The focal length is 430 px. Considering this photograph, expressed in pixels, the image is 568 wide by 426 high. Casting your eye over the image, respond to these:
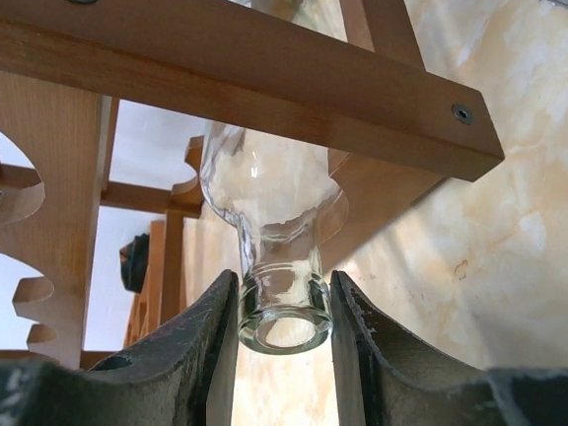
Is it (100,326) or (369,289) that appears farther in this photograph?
(100,326)

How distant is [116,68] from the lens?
99 millimetres

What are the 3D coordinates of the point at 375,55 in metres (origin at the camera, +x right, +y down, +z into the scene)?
(0.027, -0.047, 0.128)

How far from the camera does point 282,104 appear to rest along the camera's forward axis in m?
0.107

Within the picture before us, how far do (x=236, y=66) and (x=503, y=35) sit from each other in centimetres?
9.4

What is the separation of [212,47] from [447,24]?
4.22 inches

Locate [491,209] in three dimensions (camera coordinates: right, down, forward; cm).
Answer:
(6.6, -0.1, 13.3)

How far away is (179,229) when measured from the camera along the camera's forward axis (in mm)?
560

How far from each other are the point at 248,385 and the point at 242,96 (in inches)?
10.16

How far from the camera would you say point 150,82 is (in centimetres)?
10.3

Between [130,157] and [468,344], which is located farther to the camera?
[130,157]

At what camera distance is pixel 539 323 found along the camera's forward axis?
11.2 cm

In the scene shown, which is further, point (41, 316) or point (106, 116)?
point (41, 316)

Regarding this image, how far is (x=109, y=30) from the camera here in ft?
0.320

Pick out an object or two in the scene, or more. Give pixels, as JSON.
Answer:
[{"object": "clear bottle", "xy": [272, 189]}]

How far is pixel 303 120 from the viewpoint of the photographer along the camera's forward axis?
112 millimetres

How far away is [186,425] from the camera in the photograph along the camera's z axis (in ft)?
0.213

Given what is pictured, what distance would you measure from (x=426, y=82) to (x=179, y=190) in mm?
444
